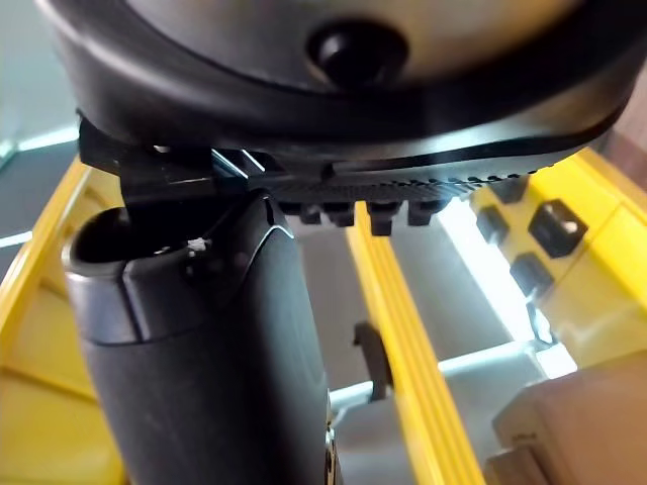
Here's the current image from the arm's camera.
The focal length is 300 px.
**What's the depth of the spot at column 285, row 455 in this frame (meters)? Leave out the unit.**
0.068

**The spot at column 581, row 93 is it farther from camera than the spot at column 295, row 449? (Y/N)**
N.

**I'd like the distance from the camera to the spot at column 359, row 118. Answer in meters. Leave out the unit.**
0.054

